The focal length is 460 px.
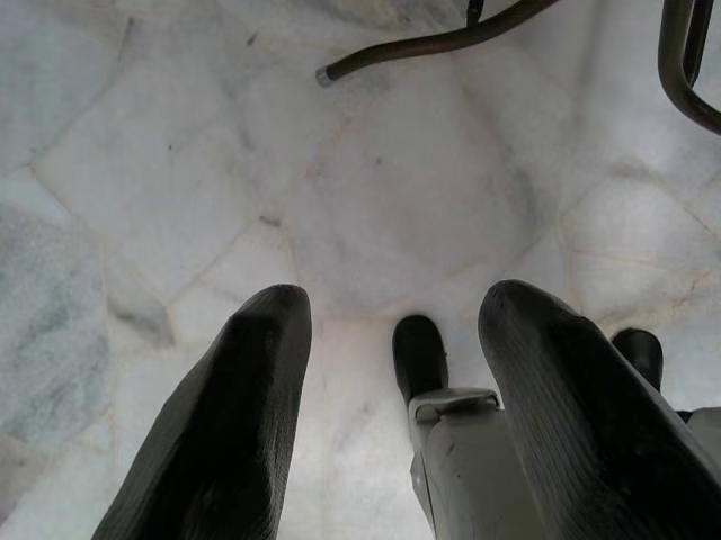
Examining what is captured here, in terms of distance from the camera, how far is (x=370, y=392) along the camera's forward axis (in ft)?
2.166

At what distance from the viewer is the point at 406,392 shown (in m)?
0.619

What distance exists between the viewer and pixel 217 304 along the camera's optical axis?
681 mm

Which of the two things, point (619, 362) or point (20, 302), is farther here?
point (20, 302)

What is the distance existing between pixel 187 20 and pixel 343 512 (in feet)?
2.562

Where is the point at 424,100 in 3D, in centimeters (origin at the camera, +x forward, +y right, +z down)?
(67.7, 8.7, -25.1)

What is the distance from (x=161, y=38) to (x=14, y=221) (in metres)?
0.368

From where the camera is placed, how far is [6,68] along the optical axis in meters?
0.746

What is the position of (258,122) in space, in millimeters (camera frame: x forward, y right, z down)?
(691, -161, -224)

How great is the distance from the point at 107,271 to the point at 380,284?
416mm

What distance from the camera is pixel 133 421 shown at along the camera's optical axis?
2.228 feet

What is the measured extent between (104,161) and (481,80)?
589 millimetres

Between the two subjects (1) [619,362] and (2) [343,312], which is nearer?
(1) [619,362]

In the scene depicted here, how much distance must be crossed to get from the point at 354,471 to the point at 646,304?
479 mm

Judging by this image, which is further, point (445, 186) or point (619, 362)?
point (445, 186)

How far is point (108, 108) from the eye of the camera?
71.4 cm

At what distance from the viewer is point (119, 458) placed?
0.677 metres

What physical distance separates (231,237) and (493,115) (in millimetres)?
429

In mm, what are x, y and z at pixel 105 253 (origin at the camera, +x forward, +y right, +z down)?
(697, -398, -25)

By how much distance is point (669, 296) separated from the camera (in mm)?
644

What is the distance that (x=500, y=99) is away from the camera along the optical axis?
2.206 feet
